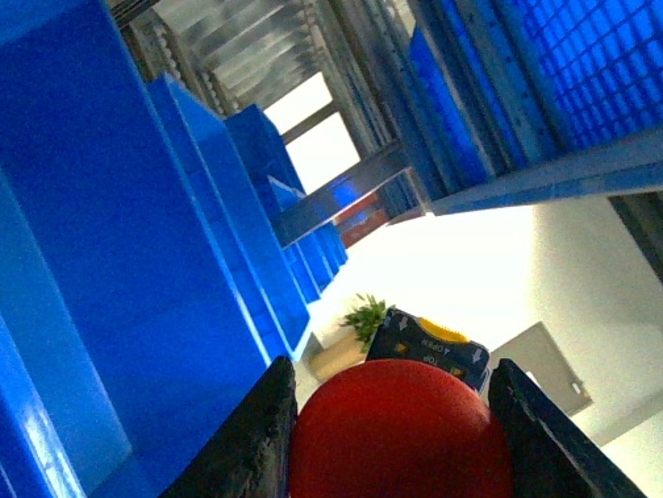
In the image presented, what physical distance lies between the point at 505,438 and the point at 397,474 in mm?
20

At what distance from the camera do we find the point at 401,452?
0.08m

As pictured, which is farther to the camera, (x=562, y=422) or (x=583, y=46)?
(x=583, y=46)

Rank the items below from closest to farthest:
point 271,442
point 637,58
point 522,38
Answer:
point 271,442 < point 637,58 < point 522,38

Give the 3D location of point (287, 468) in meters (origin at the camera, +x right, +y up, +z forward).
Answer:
(-0.007, -0.037, 0.087)

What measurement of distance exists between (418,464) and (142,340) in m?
0.52

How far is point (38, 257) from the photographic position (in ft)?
1.79

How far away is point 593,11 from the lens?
15.03 inches

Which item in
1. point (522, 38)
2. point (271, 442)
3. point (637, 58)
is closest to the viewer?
point (271, 442)

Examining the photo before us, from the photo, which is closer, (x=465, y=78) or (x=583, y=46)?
(x=583, y=46)

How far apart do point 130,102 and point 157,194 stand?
0.10 meters

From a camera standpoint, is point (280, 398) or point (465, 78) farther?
point (465, 78)

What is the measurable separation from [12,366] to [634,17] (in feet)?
1.33

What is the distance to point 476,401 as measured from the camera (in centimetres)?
8.9

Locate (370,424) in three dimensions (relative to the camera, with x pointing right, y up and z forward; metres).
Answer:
(0.006, -0.028, 0.084)

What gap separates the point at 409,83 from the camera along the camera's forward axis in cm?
100.5

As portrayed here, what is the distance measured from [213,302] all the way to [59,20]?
333 millimetres

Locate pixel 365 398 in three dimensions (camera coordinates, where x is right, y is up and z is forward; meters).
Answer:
(0.006, -0.025, 0.086)

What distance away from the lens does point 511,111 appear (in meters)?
0.54

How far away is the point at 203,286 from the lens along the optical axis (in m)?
0.55

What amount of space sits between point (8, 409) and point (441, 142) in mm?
921

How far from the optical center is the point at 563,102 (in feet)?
1.64

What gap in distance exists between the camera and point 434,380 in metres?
0.09
